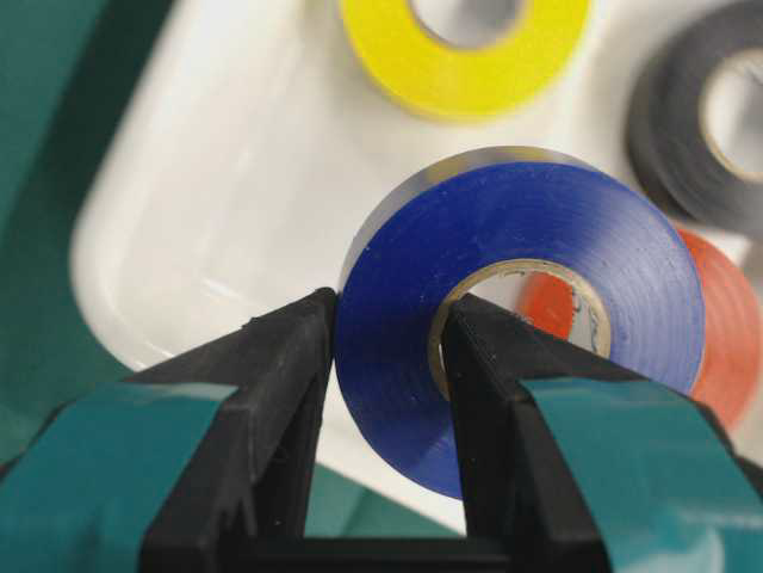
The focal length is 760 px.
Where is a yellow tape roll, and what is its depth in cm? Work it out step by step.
Location: (438, 78)
Endpoints: (361, 59), (565, 59)
Size in the image = 565 - 361 = 204 px
True size ≈ 6.0 cm
Depth = focal length · true size / size in the image = 760 · 6.0 / 204 = 22.4 cm
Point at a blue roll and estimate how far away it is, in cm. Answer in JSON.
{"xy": [491, 205], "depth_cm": 12.1}
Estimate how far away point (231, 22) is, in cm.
21.2
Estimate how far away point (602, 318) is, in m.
0.13
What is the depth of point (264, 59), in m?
0.24
